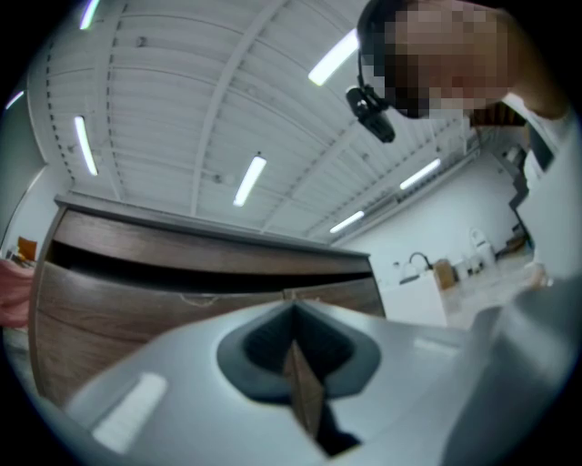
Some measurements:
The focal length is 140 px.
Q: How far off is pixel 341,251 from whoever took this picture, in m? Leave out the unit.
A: 0.35
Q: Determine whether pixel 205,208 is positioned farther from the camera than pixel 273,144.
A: yes
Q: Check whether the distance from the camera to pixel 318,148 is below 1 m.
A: no
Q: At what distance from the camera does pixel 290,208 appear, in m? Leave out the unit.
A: 3.54
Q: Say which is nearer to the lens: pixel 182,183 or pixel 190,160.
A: pixel 190,160
